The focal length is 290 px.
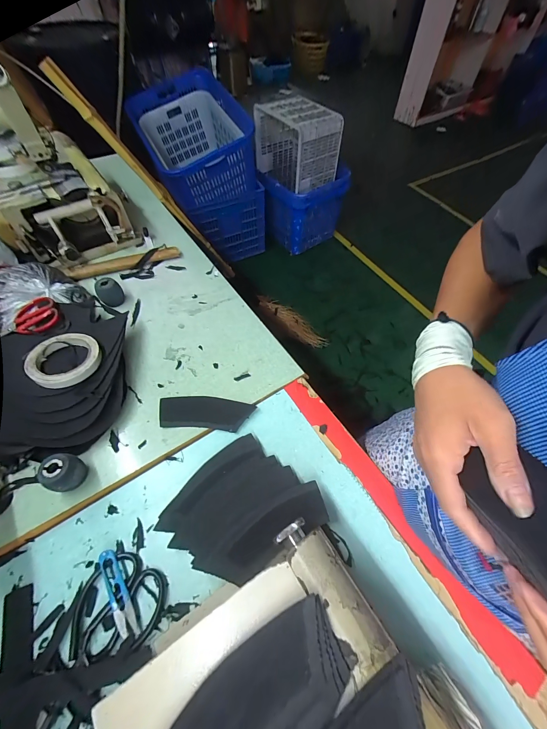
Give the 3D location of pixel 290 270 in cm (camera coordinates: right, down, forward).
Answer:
(10.9, -57.2, 174.3)

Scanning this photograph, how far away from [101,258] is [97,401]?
17.05 inches

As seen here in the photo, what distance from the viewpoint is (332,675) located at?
21.3cm

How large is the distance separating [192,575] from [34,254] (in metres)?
0.730

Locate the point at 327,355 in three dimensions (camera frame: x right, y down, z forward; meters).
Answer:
(0.283, -0.048, 1.465)

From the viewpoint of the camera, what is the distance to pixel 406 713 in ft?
0.660

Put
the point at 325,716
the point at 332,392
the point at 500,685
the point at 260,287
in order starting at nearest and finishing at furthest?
the point at 325,716
the point at 500,685
the point at 332,392
the point at 260,287

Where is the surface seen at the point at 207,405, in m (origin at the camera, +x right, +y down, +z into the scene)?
(-0.112, 0.070, 0.496)

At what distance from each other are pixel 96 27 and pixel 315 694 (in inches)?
87.57

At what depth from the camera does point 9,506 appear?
1.333 ft

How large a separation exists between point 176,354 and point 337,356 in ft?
3.438

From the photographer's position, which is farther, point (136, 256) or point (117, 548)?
point (136, 256)

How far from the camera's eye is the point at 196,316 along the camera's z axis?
2.013 ft

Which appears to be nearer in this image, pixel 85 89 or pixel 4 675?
pixel 4 675

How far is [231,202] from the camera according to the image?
61.27 inches

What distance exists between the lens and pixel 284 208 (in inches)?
61.50

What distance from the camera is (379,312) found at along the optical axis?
1602mm

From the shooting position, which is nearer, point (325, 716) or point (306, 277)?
point (325, 716)

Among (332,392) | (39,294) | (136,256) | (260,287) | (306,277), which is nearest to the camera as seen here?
(39,294)

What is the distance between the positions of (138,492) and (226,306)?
39.0 centimetres

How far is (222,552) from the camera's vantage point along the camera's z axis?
14.14 inches

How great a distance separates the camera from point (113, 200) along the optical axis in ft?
2.146

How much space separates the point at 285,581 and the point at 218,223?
1.708m
